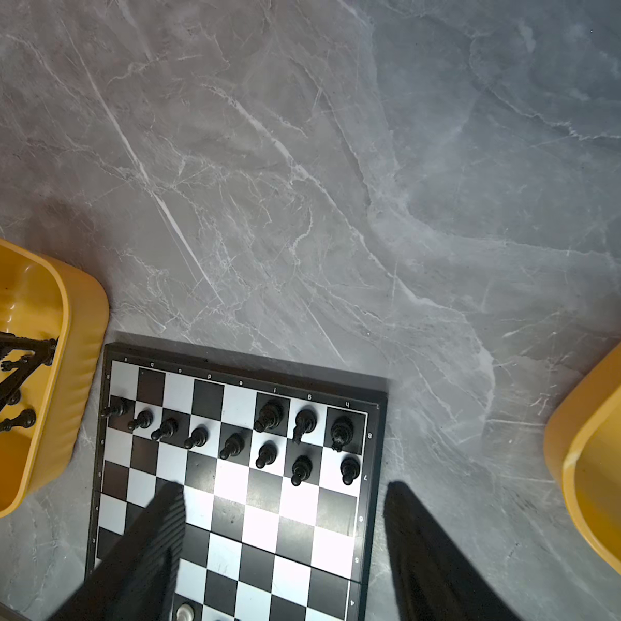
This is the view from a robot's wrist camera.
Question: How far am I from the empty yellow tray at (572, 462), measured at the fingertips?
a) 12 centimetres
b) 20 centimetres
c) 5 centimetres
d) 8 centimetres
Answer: b) 20 centimetres

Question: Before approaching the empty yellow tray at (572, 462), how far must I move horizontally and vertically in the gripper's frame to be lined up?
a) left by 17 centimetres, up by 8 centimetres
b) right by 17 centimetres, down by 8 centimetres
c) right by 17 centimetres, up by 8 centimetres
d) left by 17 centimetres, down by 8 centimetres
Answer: b) right by 17 centimetres, down by 8 centimetres

